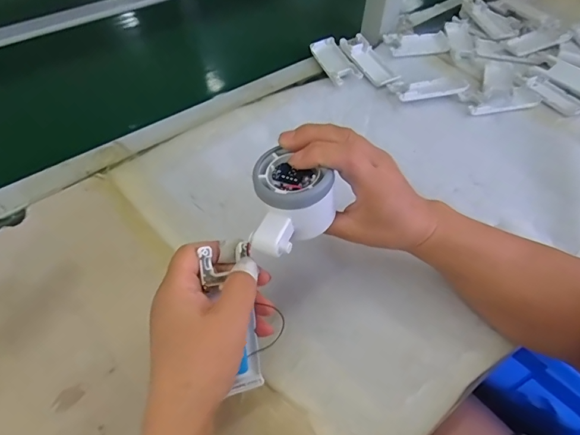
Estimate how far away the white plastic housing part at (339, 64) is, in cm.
58.2
